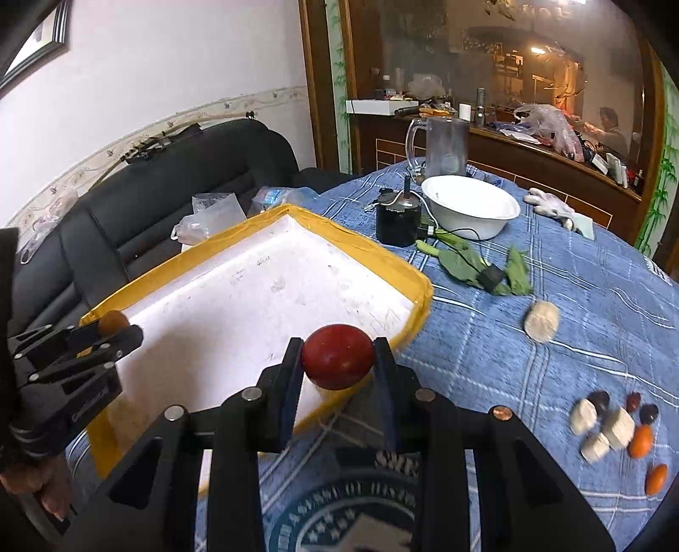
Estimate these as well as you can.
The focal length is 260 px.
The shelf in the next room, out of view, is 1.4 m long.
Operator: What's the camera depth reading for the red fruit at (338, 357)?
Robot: Around 9.7 cm.
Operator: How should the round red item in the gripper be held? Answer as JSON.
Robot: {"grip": "gentle", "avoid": "squeezing hard", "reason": "it could bruise or burst"}
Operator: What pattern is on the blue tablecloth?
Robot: Pale crisscrossing lines, like a plaid.
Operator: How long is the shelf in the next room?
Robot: 1.4 m
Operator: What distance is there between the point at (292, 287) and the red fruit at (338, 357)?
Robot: Approximately 18.6 cm.
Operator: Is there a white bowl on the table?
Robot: Yes, there is.
